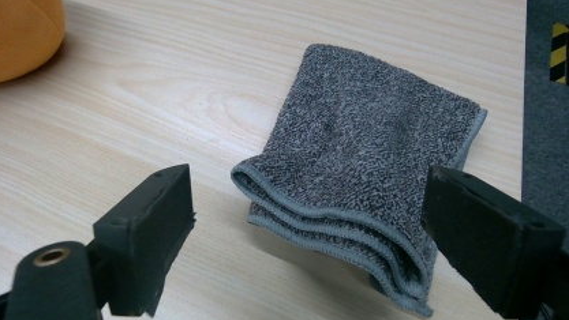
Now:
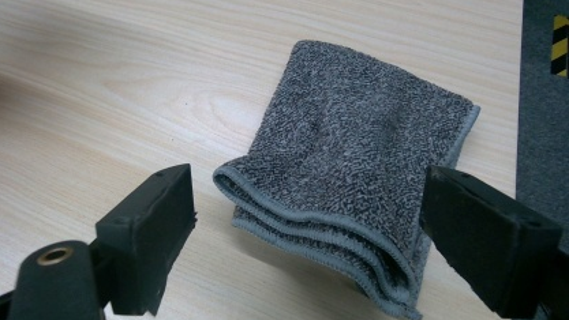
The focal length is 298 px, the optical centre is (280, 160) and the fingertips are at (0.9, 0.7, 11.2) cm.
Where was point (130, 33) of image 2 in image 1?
[144, 35]
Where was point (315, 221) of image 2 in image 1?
[332, 217]
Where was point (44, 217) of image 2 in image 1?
[63, 212]
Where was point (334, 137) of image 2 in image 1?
[348, 138]
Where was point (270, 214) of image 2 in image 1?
[286, 211]
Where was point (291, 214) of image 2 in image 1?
[307, 211]
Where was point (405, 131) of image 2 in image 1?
[415, 132]
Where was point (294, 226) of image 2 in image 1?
[309, 222]
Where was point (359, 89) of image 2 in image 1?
[371, 91]
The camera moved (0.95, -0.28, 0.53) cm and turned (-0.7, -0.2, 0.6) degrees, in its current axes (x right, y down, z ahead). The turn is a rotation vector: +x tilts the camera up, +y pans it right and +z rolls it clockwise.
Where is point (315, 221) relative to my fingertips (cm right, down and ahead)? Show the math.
In image 1: (332, 217)
Lens distortion: small
Corrected for the turn = (332, 217) rotated by (0.7, 0.2, -0.6) degrees = (334, 213)
Disparity in x = 334 - 315 = 19 px
Pixels from centre = 334 - 280 = 54 px
Depth = (focal length * move right - pixels from centre * move ahead) / disparity = (298 * 0.95 - 54 * 0.53) / 19 = (283.1 - 28.62) / 19 = 254.48 / 19 = 13.4 cm
Right of the camera = (x - centre x) * depth / focal length = (315 - 280) * 13.4 / 298 = 1.6 cm
Down from the camera = (y - centre y) * depth / focal length = (221 - 160) * 13.4 / 298 = 2.7 cm
Offset = (right, down, depth) - fingertips = (1.6, 2.7, 13.4) - (0.9, 0.7, 11.2) = (0.7, 2.0, 2.2) cm
Between the fingers? no
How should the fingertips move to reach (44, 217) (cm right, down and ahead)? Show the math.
In image 1: (63, 212)
Lens distortion: small
Corrected for the turn = (63, 212) rotated by (0.7, 0.2, -0.6) degrees = (66, 210)
Disparity in x = 66 - 44 = 22 px
Pixels from centre = 66 - 280 = -214 px
Depth = (focal length * move right - pixels from centre * move ahead) / disparity = (298 * 0.95 - (-214) * 0.53) / 22 = (283.1 - (-113.42)) / 22 = 396.52 / 22 = 18.0 cm
Right of the camera: about -14.5 cm
Down from the camera: about 3.5 cm
Offset = (right, down, depth) - fingertips = (-14.5, 3.5, 18.0) - (0.9, 0.7, 11.2) = (-15.4, 2.8, 6.8) cm
Between the fingers? no
